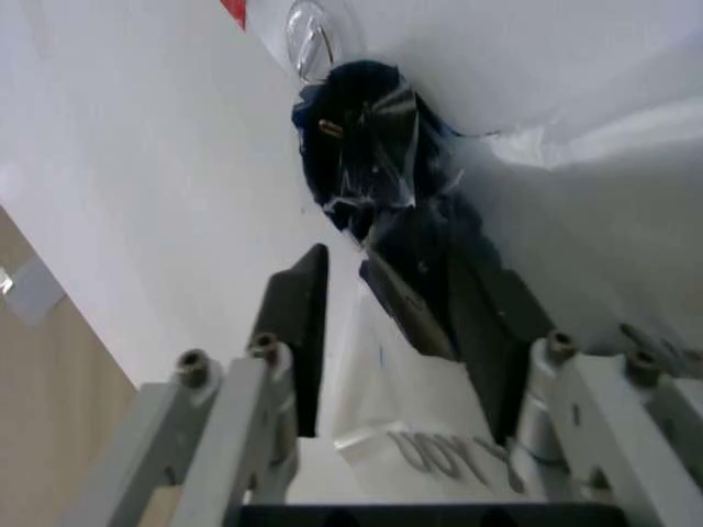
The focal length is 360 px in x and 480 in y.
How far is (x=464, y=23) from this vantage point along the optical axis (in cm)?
12.3

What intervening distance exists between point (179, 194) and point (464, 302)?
10.06 inches

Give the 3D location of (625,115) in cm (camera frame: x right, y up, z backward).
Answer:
(7.4, 3.0, -9.3)

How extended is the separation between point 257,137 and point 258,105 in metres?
0.015

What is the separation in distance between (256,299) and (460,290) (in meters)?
0.205

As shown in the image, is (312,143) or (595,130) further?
(312,143)

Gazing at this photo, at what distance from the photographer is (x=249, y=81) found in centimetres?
19.3

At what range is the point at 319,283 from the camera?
0.378 feet

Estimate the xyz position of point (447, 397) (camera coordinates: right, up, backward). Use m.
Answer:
(0.046, -0.046, -0.164)

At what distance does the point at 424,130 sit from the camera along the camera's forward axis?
128 mm

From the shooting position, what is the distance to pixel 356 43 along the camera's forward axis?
5.80 inches

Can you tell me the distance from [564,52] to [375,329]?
122 mm

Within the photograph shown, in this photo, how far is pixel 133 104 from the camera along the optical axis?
27.4cm

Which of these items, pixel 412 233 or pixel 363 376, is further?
pixel 363 376

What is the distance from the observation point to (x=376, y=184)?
0.415 feet

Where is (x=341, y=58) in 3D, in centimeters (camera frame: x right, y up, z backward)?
(-0.3, 6.6, -15.2)

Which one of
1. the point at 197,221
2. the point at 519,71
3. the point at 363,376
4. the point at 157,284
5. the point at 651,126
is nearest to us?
the point at 651,126

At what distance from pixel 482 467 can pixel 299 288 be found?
11.8 centimetres

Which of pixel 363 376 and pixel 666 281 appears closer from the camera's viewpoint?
pixel 666 281

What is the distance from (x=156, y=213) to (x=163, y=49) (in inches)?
5.45

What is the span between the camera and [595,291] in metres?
0.114

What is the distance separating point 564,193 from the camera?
0.109 m

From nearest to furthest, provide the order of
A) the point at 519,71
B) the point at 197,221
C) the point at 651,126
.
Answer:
1. the point at 651,126
2. the point at 519,71
3. the point at 197,221
